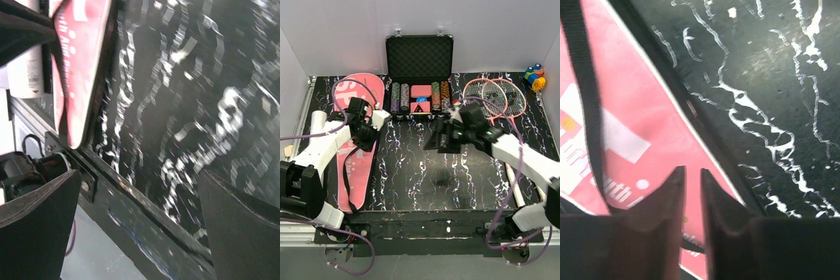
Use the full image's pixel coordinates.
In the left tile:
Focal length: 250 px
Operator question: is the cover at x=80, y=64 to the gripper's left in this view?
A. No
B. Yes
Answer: B.
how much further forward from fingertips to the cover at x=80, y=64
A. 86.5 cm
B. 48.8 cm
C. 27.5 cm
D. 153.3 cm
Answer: C.
